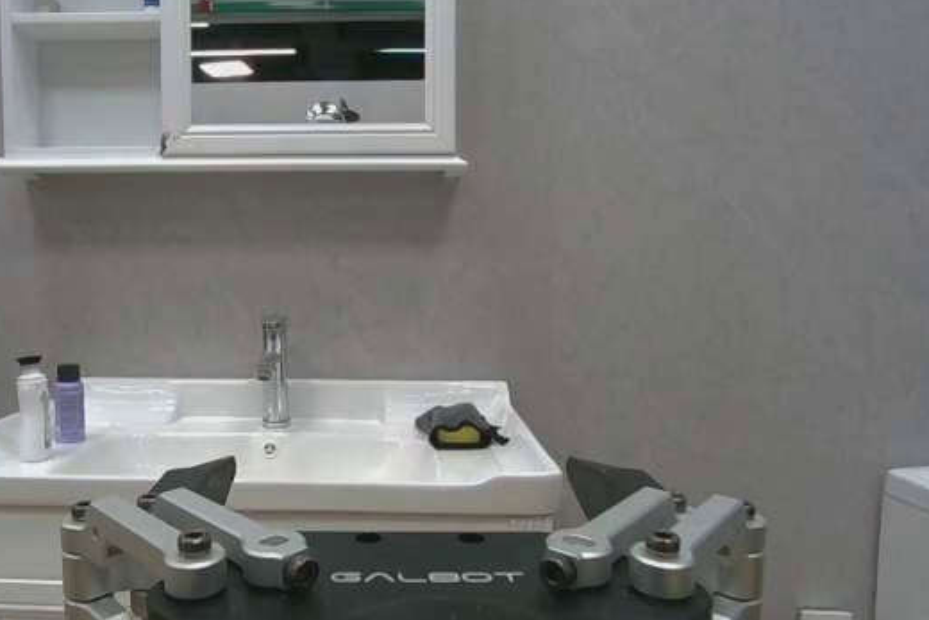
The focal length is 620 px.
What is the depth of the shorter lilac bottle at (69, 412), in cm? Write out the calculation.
Real size ≈ 12.6 cm
Edges: (67, 363), (71, 443)
Size in pixels = √((71 - 67)² + (443 - 363)²) = 80 px
Distance from the camera = focal length × real size / size in pixels = 620 × 12.6 / 80 = 97.7 cm
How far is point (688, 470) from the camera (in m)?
1.097
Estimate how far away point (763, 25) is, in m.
1.049
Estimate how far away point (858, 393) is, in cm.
106.9
